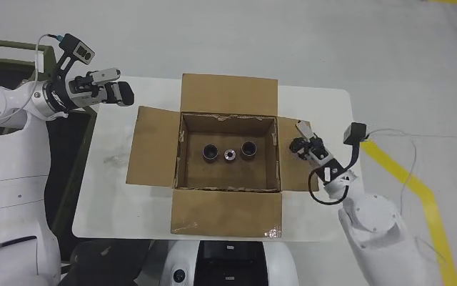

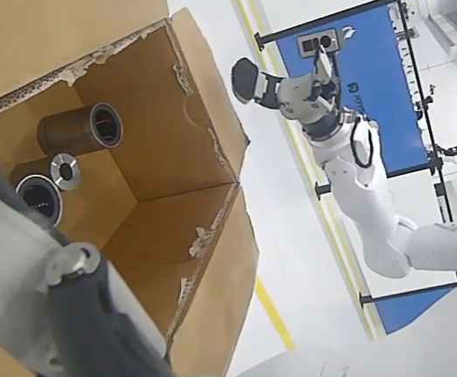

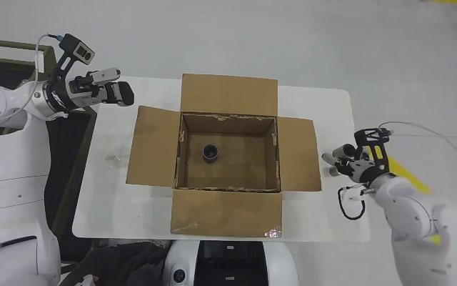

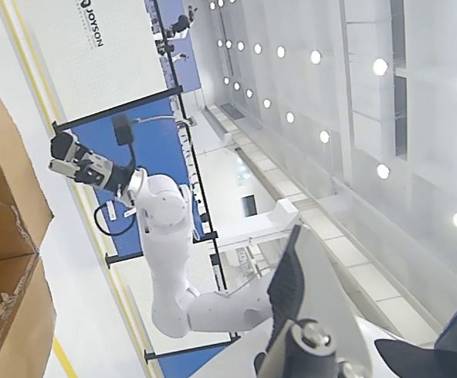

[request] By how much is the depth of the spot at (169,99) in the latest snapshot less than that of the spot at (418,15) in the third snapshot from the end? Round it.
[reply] 3.8 m
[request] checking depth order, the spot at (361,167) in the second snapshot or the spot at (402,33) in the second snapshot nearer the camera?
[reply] The spot at (361,167) in the second snapshot
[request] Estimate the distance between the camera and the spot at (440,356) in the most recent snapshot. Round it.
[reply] Around 0.5 m
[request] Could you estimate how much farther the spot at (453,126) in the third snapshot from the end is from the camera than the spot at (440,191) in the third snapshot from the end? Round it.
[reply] Around 2.9 m
